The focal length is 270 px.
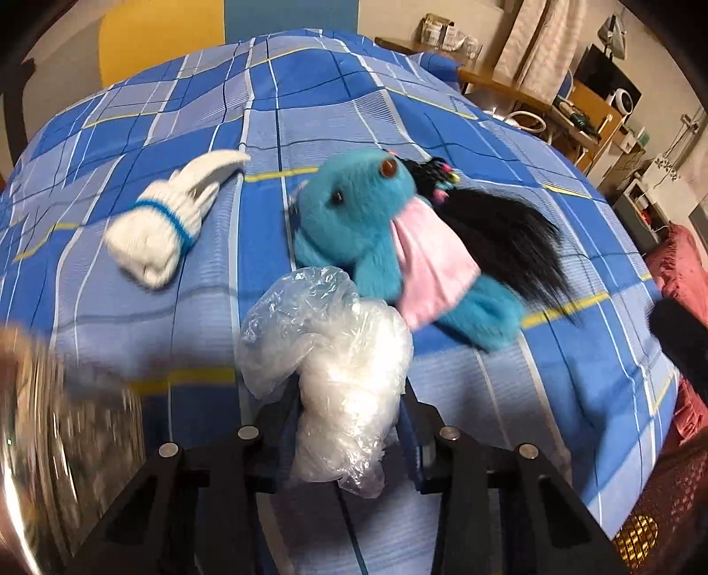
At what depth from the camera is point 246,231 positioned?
0.167 m

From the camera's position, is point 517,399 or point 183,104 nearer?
point 517,399

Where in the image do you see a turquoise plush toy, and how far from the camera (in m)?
[354, 212], 0.127 m

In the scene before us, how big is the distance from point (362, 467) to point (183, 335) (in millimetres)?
108

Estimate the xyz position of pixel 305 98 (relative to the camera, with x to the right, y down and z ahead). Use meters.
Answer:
(-0.054, -0.275, 0.276)

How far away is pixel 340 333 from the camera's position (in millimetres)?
101

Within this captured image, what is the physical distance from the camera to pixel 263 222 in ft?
0.568

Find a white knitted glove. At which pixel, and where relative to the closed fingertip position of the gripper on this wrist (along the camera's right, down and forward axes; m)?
(163, 226), offset (-0.103, -0.081, -0.008)

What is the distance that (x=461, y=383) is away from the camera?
0.454 ft

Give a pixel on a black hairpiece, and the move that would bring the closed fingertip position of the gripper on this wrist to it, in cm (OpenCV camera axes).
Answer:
(499, 229), offset (9.4, -8.4, 1.4)

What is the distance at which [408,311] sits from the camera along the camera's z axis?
0.140 meters

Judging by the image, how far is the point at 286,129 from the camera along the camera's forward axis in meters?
0.234

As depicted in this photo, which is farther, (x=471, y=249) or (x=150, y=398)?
(x=471, y=249)

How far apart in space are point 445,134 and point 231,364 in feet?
1.013

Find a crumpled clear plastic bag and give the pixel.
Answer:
(336, 362)

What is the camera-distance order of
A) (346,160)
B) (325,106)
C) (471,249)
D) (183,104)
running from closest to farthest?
(346,160) < (471,249) < (325,106) < (183,104)

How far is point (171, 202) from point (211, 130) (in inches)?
7.28

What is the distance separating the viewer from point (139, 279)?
143mm

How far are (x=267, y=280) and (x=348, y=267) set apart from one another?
4.8 cm

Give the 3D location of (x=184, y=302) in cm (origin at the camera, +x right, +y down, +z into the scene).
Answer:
(-9.2, -0.4, 13.4)

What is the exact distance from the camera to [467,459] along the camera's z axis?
0.203 ft
